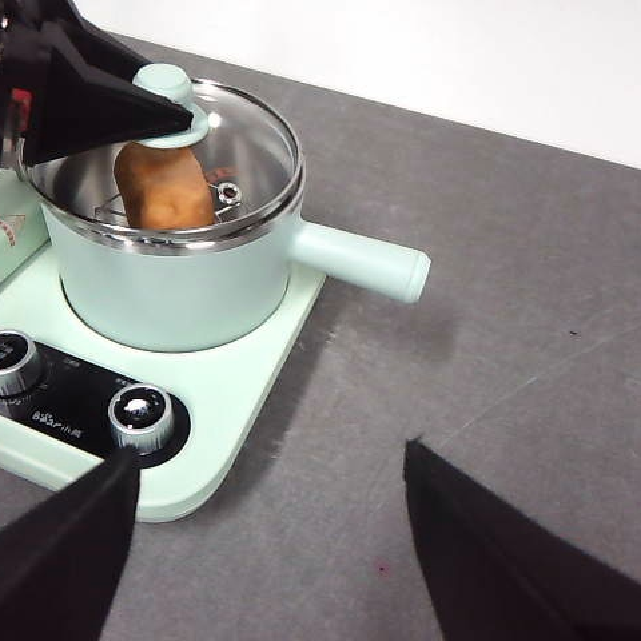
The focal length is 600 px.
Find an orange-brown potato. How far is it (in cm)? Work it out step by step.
Position in the image: (164, 188)
Endpoints: (117, 188), (208, 183)
Apparent span = sqrt((208 - 117)**2 + (188 - 183)**2) = 91 px
Real span ~ 5.6 cm
Distance from the camera = focal length * real span / apparent span = 600 * 5.6 / 91 = 36.9 cm
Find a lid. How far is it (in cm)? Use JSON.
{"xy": [246, 147], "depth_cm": 39.4}
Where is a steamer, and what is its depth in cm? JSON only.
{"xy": [182, 286], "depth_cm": 33.4}
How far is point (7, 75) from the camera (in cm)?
27.2
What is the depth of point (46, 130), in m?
0.298
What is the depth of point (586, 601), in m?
0.070
